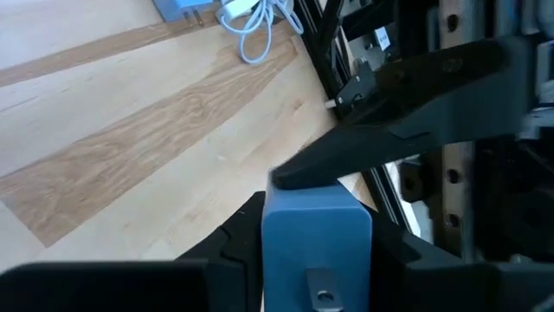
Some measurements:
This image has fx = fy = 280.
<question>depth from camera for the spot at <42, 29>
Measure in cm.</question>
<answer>18.2 cm</answer>
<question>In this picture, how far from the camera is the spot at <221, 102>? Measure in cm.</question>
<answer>28.9 cm</answer>
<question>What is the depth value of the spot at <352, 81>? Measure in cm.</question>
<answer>50.1 cm</answer>
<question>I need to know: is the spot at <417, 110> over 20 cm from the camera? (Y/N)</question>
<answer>N</answer>
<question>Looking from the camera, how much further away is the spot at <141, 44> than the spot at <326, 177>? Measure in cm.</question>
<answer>14.7 cm</answer>
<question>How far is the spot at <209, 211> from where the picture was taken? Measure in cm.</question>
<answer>25.4 cm</answer>
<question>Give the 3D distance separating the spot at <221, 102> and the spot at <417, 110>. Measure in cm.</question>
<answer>23.0 cm</answer>
